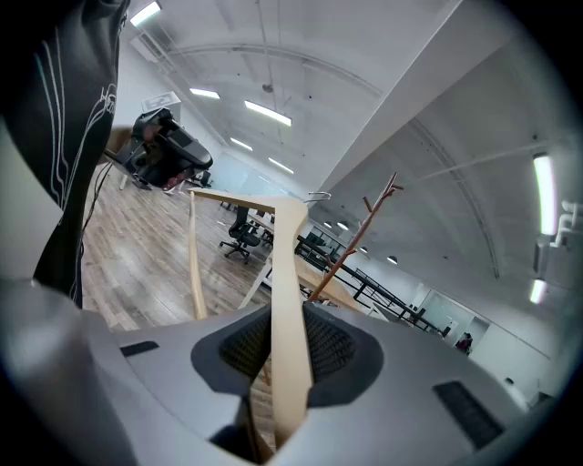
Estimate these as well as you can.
(1) What is the depth value of pixel (227, 284)?
Solution: 5.4 ft
(2) Compute the depth of pixel (395, 147) in camera coordinates.
Solution: 6.3 ft
(3) how far is it pixel (346, 301) to pixel (192, 141)
Solution: 5.3 ft
(4) From where this photo was taken, how far away is pixel (346, 301)?
Solution: 4.3 ft
(5) Would you say pixel (175, 146) sits under 0.32 ft away from the camera? (Y/N)
Solution: N
